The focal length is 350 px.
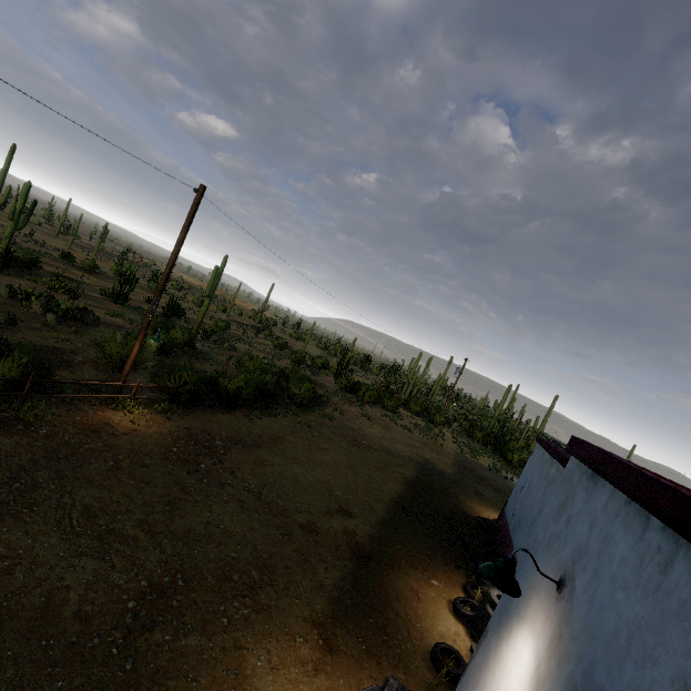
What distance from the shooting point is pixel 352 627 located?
6705mm

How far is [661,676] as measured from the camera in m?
2.06

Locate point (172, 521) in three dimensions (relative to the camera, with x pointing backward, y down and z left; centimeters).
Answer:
(-736, 367, 358)

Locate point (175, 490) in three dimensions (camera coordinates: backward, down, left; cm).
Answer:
(-837, 344, 400)

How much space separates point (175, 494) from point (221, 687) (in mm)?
4268

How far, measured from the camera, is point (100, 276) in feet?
151

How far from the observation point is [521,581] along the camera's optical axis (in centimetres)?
476

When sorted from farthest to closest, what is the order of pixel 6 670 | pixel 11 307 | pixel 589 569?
pixel 11 307, pixel 6 670, pixel 589 569

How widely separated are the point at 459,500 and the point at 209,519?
40.4 ft

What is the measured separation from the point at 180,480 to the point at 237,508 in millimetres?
1620

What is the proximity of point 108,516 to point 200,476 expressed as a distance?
2.68 m

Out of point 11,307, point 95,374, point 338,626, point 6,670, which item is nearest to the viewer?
point 6,670

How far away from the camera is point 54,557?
556 centimetres

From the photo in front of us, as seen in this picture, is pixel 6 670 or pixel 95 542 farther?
pixel 95 542

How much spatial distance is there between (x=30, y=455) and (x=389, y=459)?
14.1 metres

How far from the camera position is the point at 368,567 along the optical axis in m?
8.66

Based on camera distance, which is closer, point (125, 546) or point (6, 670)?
point (6, 670)

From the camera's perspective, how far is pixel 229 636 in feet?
18.2

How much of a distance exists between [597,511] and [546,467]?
31.8 feet

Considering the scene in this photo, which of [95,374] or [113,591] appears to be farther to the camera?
[95,374]

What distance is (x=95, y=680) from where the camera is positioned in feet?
14.2

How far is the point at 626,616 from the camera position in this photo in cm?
257

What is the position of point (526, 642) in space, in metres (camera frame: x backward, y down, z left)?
(-3.85, 3.25, -1.97)
